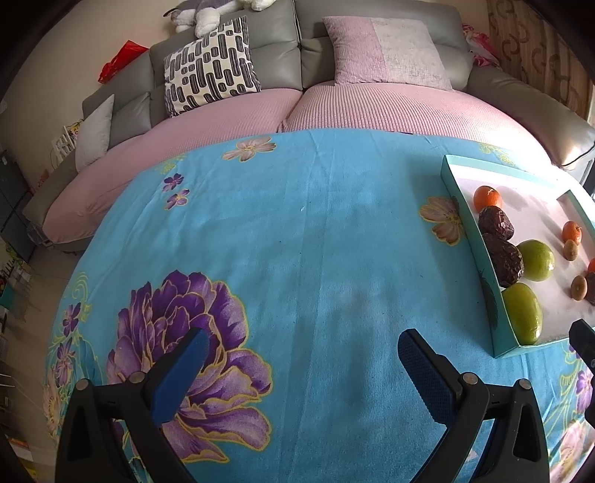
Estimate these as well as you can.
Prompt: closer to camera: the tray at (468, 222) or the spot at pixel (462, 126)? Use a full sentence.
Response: From the camera's viewpoint, the closer of the tray at (468, 222) and the spot at pixel (462, 126) is the tray at (468, 222).

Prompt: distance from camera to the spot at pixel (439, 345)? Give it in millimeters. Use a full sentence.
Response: The z-distance from the camera to the spot at pixel (439, 345) is 133 millimeters.

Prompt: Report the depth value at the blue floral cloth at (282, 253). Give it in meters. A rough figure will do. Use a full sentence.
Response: From the viewpoint of this photo, the blue floral cloth at (282, 253) is 0.20 meters away.

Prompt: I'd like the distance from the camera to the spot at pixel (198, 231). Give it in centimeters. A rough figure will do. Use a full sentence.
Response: The camera sees the spot at pixel (198, 231) at a depth of 24 centimeters.

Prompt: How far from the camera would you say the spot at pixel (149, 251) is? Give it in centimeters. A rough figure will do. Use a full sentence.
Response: From the viewpoint of this photo, the spot at pixel (149, 251) is 23 centimeters away.

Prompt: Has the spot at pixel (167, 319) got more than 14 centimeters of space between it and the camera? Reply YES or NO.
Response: YES.

